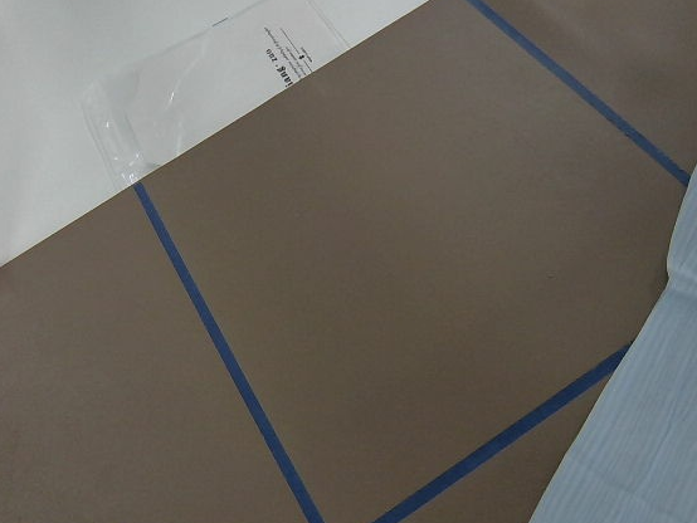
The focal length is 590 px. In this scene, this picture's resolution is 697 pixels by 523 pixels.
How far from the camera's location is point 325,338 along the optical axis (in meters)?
0.492

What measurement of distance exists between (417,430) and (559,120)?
30.9 centimetres

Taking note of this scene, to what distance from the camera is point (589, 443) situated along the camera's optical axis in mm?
424

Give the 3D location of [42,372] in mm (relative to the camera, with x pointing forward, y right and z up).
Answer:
(525, -278, -101)

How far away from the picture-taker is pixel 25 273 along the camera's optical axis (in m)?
0.573

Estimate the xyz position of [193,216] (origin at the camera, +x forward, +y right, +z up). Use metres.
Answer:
(0.567, -0.152, 0.044)

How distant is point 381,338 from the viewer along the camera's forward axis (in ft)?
1.587

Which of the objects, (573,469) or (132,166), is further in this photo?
(132,166)

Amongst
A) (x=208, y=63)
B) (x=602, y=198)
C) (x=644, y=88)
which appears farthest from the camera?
(x=208, y=63)

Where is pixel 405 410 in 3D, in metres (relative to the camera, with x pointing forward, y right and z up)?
(0.457, 0.044, -0.116)

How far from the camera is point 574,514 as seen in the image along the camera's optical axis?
407 mm

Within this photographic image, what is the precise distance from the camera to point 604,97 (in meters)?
0.542

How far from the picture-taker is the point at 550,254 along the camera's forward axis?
489mm

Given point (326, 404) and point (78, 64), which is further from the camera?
point (78, 64)

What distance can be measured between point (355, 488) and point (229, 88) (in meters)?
0.536

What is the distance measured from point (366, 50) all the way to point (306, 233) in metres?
0.219

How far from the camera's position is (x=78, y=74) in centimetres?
82.6

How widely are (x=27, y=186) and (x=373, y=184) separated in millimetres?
490

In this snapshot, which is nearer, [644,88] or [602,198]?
[602,198]

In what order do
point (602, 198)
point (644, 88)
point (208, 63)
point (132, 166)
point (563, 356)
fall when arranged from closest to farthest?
point (563, 356) < point (602, 198) < point (644, 88) < point (132, 166) < point (208, 63)

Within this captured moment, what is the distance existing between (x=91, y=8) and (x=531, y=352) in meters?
0.826

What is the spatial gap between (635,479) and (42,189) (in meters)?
0.727

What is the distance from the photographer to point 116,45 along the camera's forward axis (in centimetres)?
83.8
